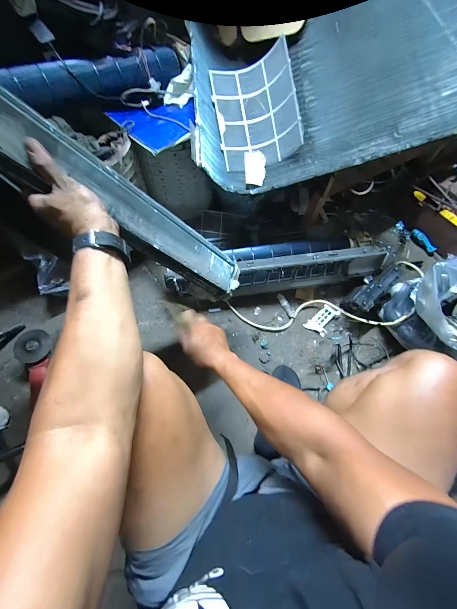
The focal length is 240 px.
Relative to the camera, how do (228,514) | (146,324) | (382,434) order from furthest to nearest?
1. (146,324)
2. (382,434)
3. (228,514)

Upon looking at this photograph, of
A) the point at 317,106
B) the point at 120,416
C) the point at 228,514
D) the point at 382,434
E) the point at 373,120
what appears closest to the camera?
the point at 120,416

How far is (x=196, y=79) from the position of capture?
646 millimetres

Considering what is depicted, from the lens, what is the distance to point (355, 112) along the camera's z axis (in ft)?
2.092

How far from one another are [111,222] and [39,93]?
477 millimetres

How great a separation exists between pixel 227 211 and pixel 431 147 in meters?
0.807

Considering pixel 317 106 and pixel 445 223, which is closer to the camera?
pixel 317 106

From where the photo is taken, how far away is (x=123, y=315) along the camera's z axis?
29.8cm

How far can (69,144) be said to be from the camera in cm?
35.0

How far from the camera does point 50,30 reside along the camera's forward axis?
532mm

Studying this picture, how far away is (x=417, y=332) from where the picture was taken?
2.322 feet

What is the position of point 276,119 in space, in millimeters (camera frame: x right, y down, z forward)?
(133, -515, 678)

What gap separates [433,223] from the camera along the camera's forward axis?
0.944 metres

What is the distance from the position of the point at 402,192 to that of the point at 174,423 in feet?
4.131

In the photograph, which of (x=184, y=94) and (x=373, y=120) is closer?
(x=373, y=120)

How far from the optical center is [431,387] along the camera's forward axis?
1.267ft

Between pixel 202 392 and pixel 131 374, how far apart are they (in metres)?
0.539

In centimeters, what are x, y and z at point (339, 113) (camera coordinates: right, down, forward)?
(29.6, -51.2, 65.3)

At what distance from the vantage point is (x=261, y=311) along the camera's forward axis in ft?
2.895

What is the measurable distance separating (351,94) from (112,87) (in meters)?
0.616

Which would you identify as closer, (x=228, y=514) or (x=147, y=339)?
(x=228, y=514)

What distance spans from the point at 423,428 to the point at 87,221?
0.574 m

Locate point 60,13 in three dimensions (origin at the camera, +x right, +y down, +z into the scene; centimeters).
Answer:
(-35.3, -61.2, 51.4)
